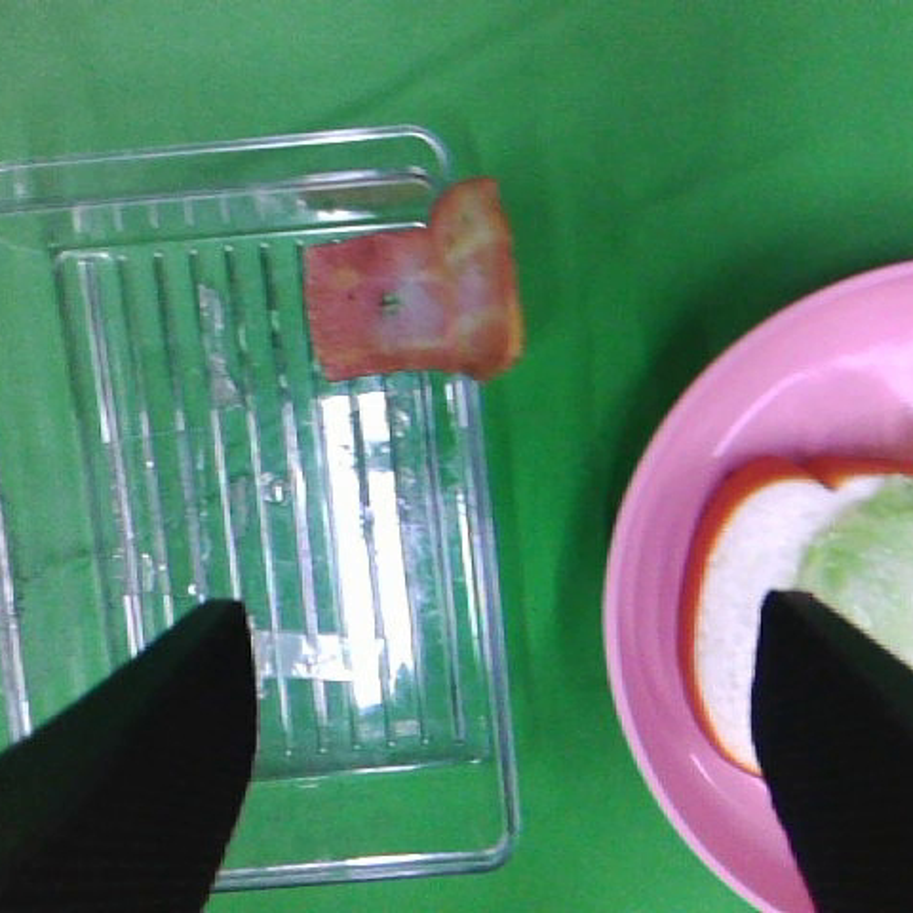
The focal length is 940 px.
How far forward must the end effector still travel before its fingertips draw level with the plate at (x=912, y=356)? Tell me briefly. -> Around 17.0 cm forward.
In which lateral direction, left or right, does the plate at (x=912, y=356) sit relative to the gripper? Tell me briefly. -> Right!
